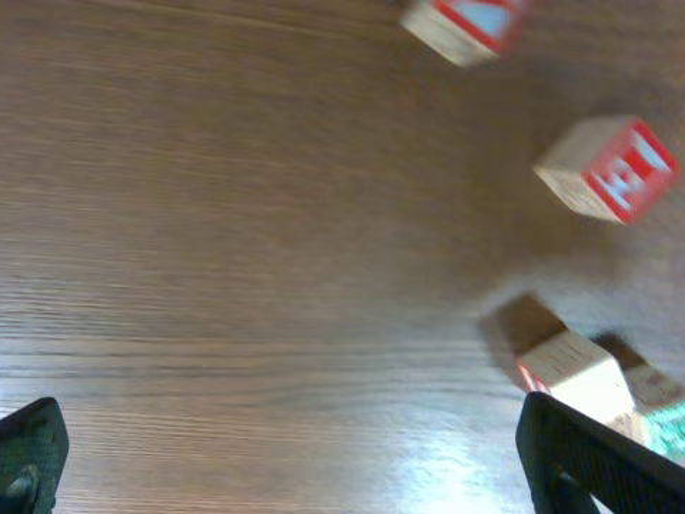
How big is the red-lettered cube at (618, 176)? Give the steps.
True span ≈ 4.4 cm
Opposite edges: (571, 129), (648, 206)
Span in pixels = √((648 − 571)² + (206 − 129)²) = 109 px
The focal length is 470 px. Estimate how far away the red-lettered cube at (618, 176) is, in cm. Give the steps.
Distance from the camera = focal length × true span ÷ span in pixels = 470 × 4.4 ÷ 109 = 19.0 cm
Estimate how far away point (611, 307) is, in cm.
22.8
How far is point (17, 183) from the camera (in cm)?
19.1
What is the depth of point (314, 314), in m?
0.216
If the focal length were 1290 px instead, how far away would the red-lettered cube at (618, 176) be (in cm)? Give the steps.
Distance from the camera = focal length × true span ÷ span in pixels = 1290 × 4.4 ÷ 109 = 52.1 cm
